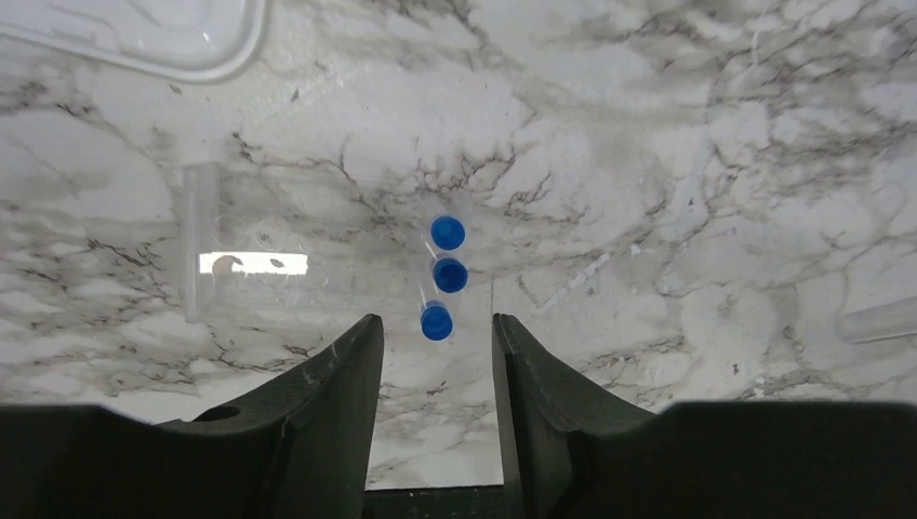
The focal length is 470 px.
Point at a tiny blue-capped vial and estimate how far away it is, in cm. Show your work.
Pixel: (450, 273)
Endpoints: (449, 256), (449, 292)
Size in the image = 292 − 256 = 36 px
Actual size ≈ 1.4 cm
Depth = focal length × actual size / size in the image = 470 × 1.4 / 36 = 18.3 cm
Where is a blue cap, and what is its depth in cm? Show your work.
Pixel: (447, 229)
Endpoints: (434, 219), (459, 244)
Size in the image = √((459 − 434)² + (244 − 219)²) = 35 px
Actual size ≈ 1.4 cm
Depth = focal length × actual size / size in the image = 470 × 1.4 / 35 = 18.8 cm
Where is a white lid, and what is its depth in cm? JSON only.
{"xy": [186, 40], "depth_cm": 20.8}
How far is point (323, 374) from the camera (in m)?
0.093
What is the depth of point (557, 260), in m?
0.288
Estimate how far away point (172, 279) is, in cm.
24.8
